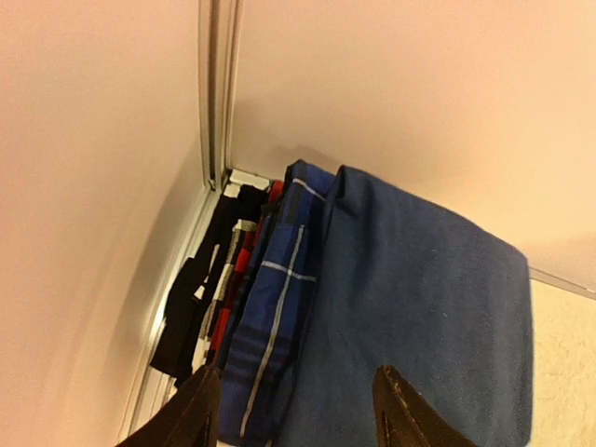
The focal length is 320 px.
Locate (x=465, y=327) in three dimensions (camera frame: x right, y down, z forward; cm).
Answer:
(12.6, 8.1, 20.4)

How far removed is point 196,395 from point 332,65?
29.9cm

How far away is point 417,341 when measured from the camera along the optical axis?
0.19 m

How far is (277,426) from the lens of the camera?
0.16 meters

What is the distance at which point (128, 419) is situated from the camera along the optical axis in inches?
12.03

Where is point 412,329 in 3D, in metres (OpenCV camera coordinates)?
(0.078, 0.075, 0.195)

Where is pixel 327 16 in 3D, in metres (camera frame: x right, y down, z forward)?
(0.028, -0.179, 0.241)

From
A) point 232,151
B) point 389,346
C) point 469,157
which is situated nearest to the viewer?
point 389,346

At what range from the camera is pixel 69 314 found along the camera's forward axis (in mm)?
167

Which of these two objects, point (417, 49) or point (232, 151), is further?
point (232, 151)

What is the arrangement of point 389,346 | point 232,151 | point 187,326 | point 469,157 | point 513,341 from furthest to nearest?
point 232,151 > point 469,157 > point 187,326 > point 513,341 > point 389,346

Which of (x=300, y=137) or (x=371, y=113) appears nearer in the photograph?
(x=371, y=113)

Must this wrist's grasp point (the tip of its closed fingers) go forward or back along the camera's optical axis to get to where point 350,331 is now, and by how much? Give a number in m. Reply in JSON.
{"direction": "forward", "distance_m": 0.092}

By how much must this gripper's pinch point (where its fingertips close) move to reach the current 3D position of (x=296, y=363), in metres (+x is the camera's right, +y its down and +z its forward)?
(0.000, 0.034, 0.083)

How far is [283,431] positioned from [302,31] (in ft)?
1.04

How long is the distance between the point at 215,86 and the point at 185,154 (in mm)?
87

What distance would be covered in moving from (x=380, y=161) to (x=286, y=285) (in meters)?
0.25

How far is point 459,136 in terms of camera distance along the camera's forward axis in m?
0.32

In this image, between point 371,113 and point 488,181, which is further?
point 488,181

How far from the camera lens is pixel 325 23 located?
0.25 meters

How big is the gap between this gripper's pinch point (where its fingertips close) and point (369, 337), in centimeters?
10.8

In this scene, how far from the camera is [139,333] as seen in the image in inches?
13.29

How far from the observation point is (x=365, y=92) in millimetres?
307

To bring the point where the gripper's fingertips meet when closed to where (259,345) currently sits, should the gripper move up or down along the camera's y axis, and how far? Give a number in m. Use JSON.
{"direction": "down", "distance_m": 0.026}

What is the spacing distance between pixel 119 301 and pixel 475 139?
412 millimetres

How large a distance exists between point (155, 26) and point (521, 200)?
479 millimetres

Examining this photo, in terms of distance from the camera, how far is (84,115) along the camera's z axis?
5.40 inches
